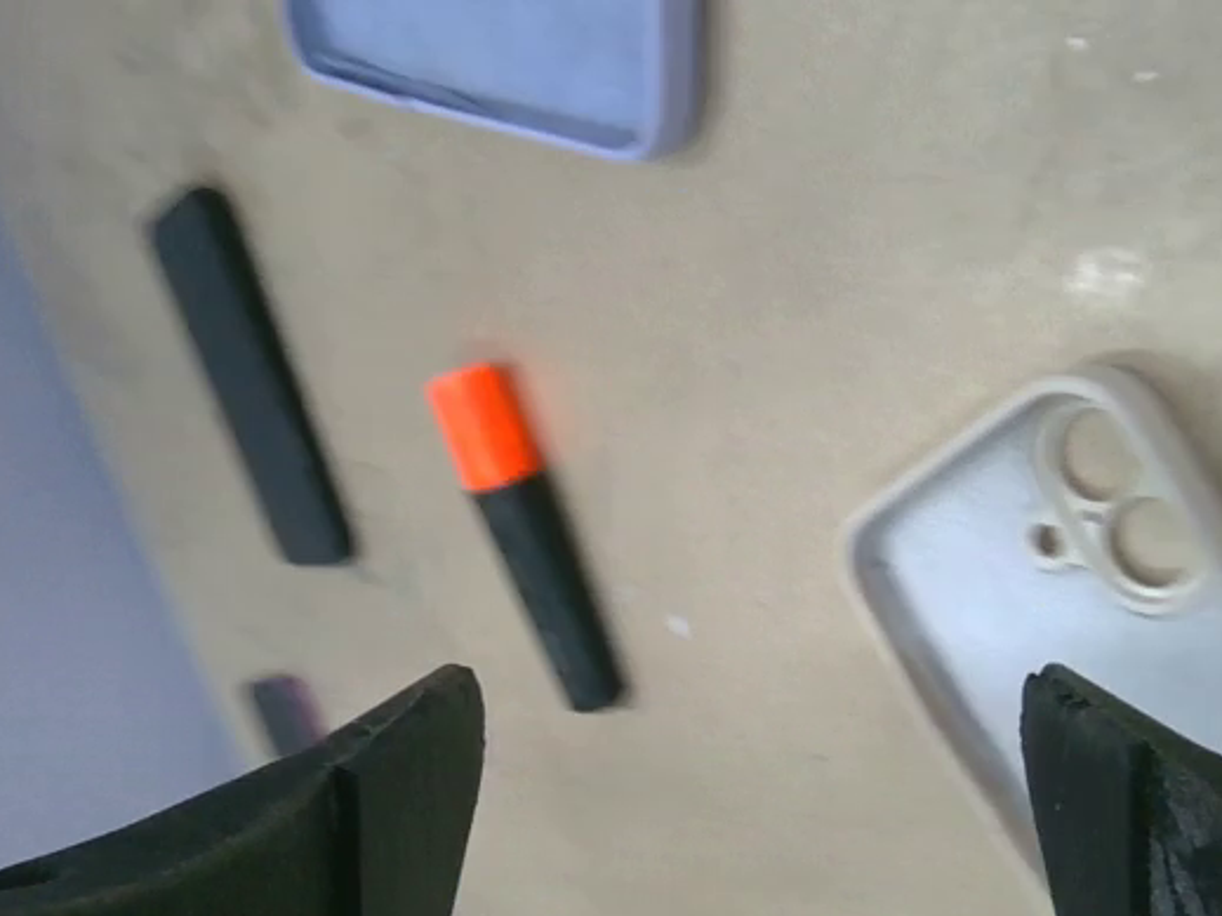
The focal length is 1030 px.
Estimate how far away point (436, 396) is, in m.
0.288
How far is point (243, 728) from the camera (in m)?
0.612
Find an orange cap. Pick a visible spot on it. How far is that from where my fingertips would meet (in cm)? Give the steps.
Where the fingertips would meet: at (751, 686), depth ~ 15.0 cm
Orange cap: at (476, 410), depth ~ 28.0 cm
Forward = object depth - fingertip depth = 28.0 - 15.0 = 13.0 cm
Right of the fingertips ~ -7.7 cm
Down from the fingertips ~ -6.2 cm
Total distance = sqrt(forward**2 + right**2 + down**2) = sqrt(13.0**2 + (-7.7)**2 + (-6.2)**2) = 16.3 cm
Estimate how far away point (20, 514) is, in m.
0.590
